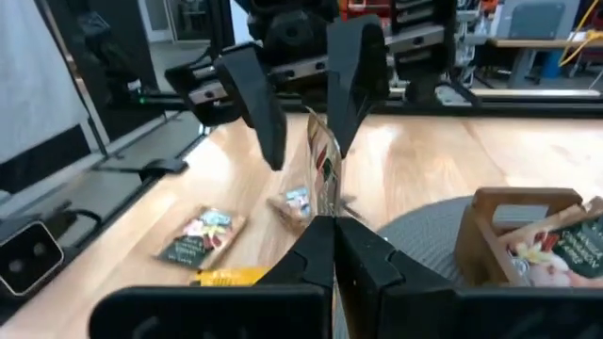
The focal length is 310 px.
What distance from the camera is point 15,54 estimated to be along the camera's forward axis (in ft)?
5.512

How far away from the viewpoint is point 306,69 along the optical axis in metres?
0.199

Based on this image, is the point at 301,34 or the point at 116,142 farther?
the point at 116,142

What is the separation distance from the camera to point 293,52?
0.199 m

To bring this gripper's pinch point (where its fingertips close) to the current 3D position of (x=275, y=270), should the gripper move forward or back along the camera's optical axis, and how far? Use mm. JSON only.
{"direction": "back", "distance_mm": 44}

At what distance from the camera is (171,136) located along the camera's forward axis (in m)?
2.614

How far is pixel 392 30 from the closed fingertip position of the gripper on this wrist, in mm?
135

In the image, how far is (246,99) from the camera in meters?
0.177

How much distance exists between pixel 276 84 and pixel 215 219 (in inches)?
6.37

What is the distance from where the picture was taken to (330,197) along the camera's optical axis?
0.117 m

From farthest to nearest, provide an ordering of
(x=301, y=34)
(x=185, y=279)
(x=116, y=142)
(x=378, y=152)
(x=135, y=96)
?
1. (x=116, y=142)
2. (x=135, y=96)
3. (x=378, y=152)
4. (x=185, y=279)
5. (x=301, y=34)

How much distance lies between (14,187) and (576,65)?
4.260m

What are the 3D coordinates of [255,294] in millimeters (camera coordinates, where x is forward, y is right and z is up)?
(35, -5, -14)

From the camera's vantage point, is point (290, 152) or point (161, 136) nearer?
point (290, 152)

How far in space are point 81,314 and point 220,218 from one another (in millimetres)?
130

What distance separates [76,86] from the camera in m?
2.063

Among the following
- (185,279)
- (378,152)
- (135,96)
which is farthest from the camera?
(135,96)

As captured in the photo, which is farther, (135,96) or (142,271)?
(135,96)

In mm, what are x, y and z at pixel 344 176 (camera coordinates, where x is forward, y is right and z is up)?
(378, 52, -7)

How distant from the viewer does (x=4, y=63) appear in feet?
5.343

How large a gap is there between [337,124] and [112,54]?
62.6cm

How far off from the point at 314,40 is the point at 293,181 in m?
0.203

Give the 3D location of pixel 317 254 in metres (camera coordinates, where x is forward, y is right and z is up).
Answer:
(0.072, 0.003, -0.020)

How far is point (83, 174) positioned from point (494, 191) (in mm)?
2465

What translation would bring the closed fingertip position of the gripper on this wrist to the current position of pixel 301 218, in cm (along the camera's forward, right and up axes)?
(18.5, -1.2, -2.8)

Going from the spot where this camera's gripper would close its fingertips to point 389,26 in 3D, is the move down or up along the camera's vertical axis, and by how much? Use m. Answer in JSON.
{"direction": "up", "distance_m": 0.106}

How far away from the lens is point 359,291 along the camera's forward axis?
7.4cm
